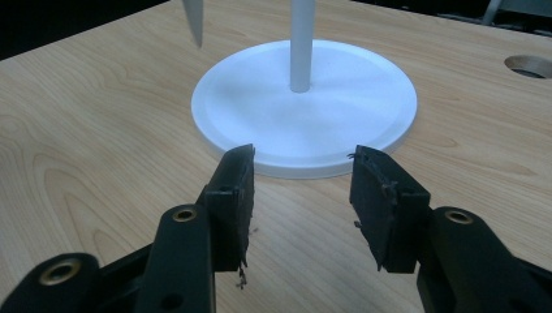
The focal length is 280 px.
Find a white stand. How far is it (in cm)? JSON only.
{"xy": [306, 106], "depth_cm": 25.5}
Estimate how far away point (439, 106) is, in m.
0.259
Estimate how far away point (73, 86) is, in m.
0.325
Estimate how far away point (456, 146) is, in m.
0.222
